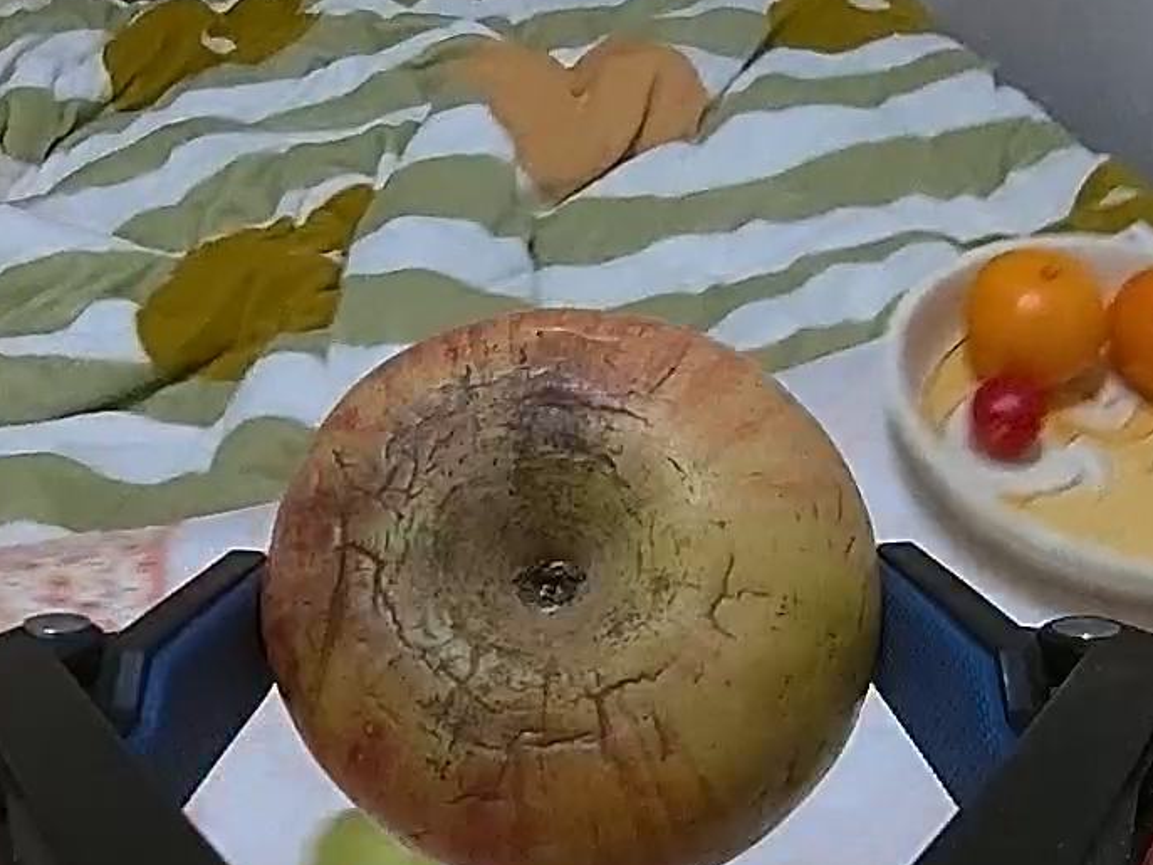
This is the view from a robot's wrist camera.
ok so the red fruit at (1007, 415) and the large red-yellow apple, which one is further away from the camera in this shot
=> the red fruit
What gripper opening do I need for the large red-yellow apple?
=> around 6.5 cm
